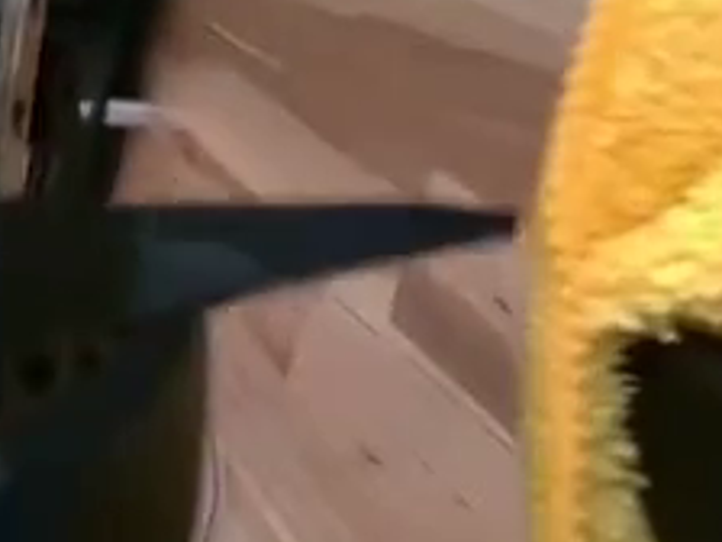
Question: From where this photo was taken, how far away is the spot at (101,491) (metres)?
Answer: Around 0.071 metres

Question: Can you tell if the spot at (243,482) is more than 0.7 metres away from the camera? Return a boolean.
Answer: False

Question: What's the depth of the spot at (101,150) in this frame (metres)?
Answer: Around 0.464 metres

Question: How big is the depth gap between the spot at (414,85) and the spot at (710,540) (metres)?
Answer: Around 0.191 metres

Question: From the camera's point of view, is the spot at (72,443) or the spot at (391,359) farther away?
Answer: The spot at (391,359)

